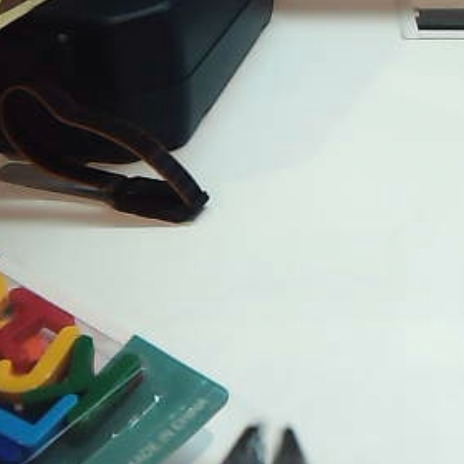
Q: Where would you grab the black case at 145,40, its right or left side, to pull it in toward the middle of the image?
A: right
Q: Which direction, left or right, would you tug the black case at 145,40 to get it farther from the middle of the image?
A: left
